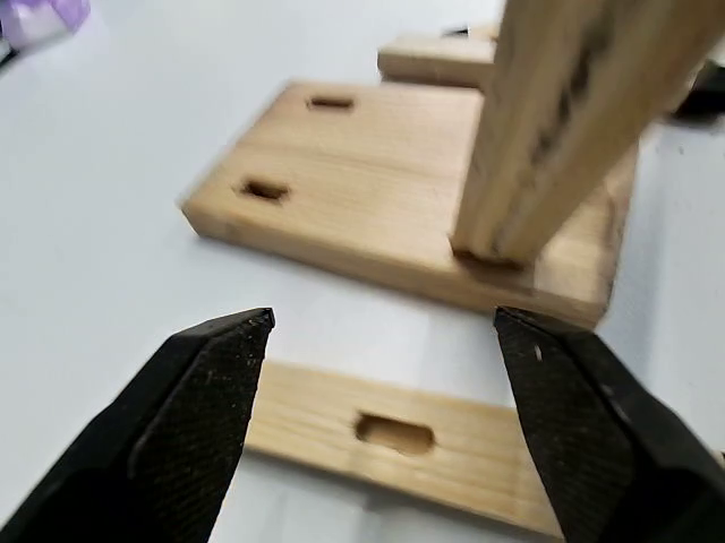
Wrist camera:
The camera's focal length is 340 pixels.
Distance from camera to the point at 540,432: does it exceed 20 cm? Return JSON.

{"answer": false}

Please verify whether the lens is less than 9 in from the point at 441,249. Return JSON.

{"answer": true}

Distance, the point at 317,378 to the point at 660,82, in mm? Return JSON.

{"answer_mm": 136}

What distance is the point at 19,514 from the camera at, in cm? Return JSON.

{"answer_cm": 4.5}

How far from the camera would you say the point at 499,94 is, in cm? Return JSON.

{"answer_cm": 9.1}

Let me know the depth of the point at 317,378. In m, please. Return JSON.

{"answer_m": 0.144}

